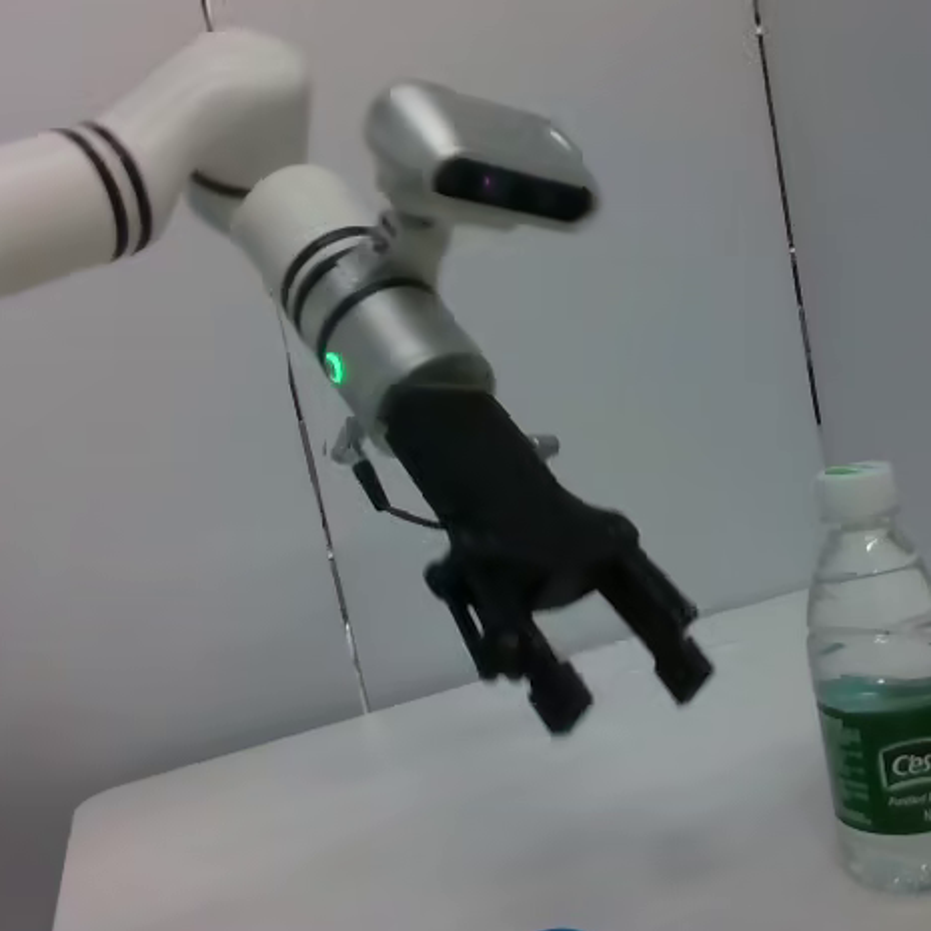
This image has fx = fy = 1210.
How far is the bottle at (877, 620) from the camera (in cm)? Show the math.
Actual size: about 17.8 cm
Edges: (857, 465), (913, 892)
Apparent size = sqrt((913 - 857)^2 + (892 - 465)^2) = 431 px
Distance from the camera = focal length * actual size / apparent size = 1210 * 17.8 / 431 = 50.0 cm
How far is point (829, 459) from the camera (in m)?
1.004
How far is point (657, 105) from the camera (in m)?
0.926
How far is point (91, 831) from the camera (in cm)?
76.1
